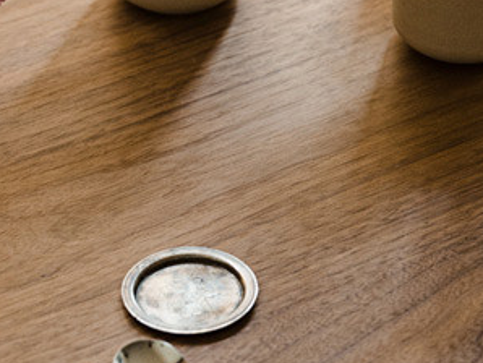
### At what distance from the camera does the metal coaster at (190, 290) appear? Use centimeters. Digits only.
140.8

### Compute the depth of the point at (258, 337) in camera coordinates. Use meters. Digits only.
1.378

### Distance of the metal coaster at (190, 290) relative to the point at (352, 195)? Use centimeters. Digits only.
12.3

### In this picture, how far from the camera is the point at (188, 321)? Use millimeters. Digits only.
1384

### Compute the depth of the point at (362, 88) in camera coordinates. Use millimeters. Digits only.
1565

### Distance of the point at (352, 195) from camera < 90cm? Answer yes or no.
no

